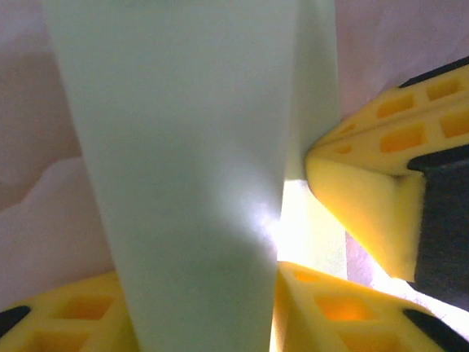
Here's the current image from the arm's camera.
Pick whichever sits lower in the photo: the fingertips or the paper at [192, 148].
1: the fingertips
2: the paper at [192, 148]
1: the fingertips
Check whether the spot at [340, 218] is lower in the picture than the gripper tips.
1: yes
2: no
2: no
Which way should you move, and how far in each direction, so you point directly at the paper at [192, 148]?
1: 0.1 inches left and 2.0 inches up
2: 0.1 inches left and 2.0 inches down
1: 0.1 inches left and 2.0 inches up
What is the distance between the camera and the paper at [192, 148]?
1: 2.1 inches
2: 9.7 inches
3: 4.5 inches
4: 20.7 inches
1: 2.1 inches
